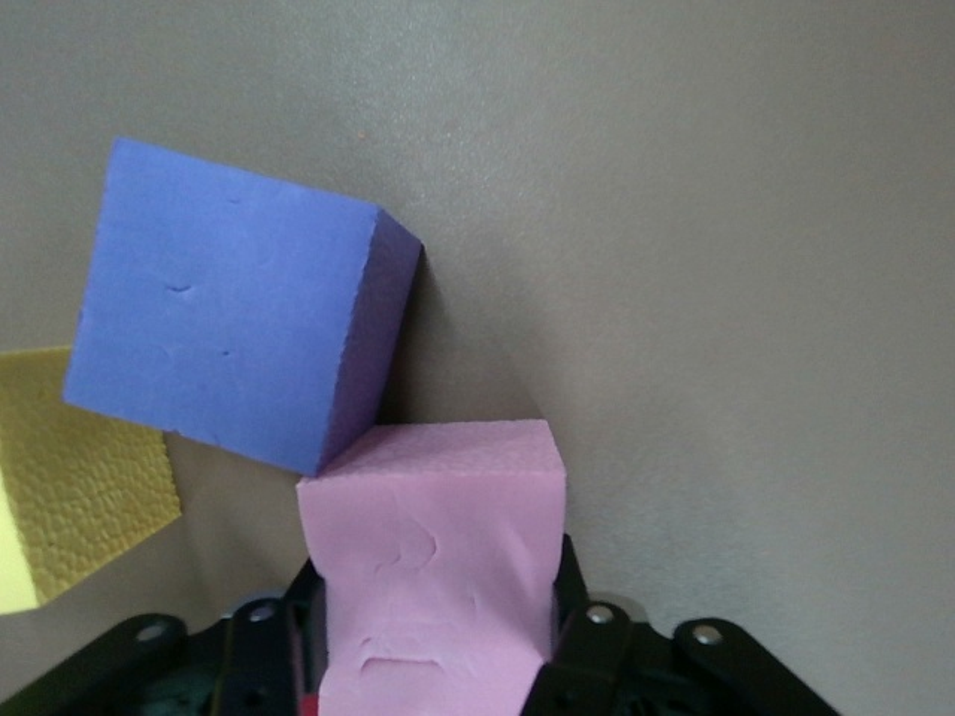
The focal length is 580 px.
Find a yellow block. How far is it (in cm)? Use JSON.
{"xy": [87, 488], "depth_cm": 15.2}
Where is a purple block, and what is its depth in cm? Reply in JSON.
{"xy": [243, 305], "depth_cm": 12.4}
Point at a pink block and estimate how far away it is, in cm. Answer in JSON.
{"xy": [433, 522], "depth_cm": 12.8}
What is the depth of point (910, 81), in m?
0.171
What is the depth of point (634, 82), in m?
0.173
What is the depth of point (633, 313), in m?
0.180
